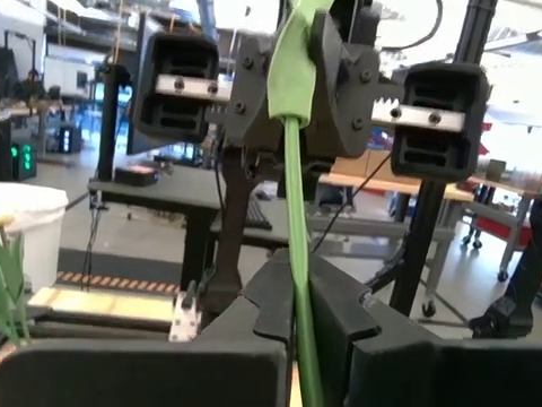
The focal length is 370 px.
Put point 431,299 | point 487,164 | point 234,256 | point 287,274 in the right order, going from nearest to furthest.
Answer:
point 287,274 < point 234,256 < point 431,299 < point 487,164

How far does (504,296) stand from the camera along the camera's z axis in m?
0.79

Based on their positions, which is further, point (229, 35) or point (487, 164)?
point (229, 35)

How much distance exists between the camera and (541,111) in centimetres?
475.8

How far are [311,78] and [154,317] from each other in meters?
0.77

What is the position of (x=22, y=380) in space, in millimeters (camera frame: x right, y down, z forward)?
(-24, 17, 34)

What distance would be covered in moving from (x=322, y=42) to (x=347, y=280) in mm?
83

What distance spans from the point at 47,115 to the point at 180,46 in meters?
5.85

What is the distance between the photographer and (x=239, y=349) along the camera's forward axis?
0.04m

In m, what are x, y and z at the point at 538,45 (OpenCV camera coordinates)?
(3.174, -1.876, 4.449)

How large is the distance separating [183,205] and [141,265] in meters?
1.97

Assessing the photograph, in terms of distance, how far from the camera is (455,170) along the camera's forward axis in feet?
0.66

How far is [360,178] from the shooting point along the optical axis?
2.54 m

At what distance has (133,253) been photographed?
10.436 feet

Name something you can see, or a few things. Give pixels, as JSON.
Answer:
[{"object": "artificial tulip", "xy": [291, 215]}]

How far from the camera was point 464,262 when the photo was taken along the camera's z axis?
14.204 ft

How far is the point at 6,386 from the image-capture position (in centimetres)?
3.4

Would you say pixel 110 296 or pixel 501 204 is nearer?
pixel 110 296
